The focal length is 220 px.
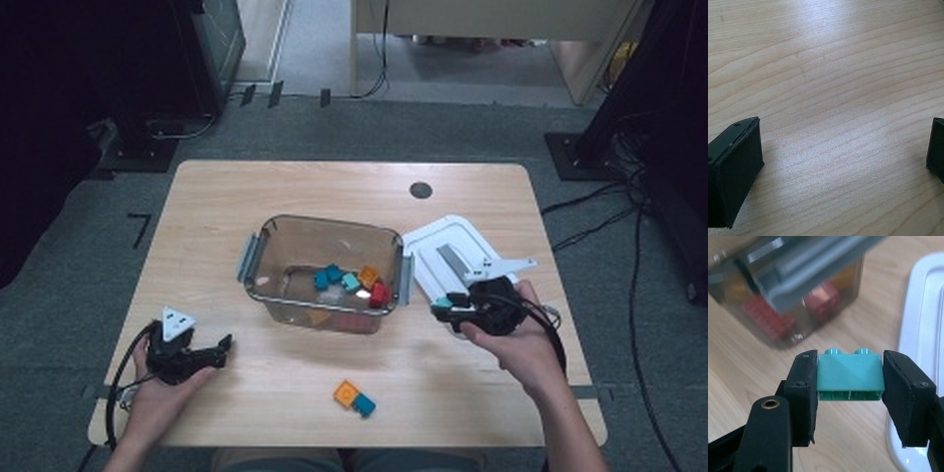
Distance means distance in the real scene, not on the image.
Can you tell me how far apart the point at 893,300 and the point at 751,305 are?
6.17 inches

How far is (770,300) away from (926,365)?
0.150 meters

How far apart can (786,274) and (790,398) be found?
0.275 ft

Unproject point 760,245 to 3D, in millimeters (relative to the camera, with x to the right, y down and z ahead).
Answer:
(-35, -57, 116)

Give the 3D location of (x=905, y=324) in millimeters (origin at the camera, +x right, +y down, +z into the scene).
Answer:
(79, -30, 216)

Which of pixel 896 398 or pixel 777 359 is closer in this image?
pixel 896 398

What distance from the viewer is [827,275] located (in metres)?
0.125

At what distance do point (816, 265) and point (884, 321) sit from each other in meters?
0.133

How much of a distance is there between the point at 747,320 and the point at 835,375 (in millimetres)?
108

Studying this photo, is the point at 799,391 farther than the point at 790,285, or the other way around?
the point at 790,285

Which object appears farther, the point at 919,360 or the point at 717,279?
the point at 919,360

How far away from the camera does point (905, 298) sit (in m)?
0.233

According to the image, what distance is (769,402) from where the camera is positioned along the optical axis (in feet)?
0.229

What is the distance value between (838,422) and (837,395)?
0.361 feet

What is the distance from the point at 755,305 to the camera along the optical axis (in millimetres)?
153

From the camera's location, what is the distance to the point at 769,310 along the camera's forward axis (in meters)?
0.163

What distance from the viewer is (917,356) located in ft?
0.664

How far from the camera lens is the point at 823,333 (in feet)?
0.779

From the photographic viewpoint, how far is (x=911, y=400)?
7.0 centimetres

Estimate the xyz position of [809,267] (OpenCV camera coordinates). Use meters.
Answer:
(-0.009, -0.047, 0.119)

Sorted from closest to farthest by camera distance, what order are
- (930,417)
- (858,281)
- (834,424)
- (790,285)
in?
(930,417) < (790,285) < (834,424) < (858,281)

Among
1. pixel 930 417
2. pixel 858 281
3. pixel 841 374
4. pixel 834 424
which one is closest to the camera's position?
pixel 930 417

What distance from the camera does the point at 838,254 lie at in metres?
0.121
